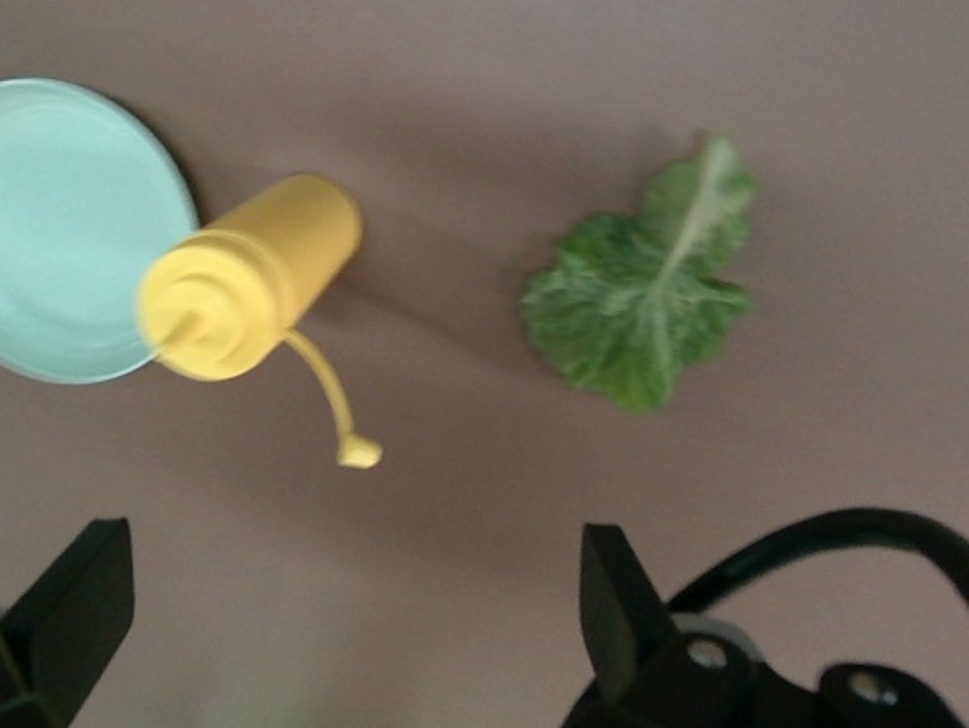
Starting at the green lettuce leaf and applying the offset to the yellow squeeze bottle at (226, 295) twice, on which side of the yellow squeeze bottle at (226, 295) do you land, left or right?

Left

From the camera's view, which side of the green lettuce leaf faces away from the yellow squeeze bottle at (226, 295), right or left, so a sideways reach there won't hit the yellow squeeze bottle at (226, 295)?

Right

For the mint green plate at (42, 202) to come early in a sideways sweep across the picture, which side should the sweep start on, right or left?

Left

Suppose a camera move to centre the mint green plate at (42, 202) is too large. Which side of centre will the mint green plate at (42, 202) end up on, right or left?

Right

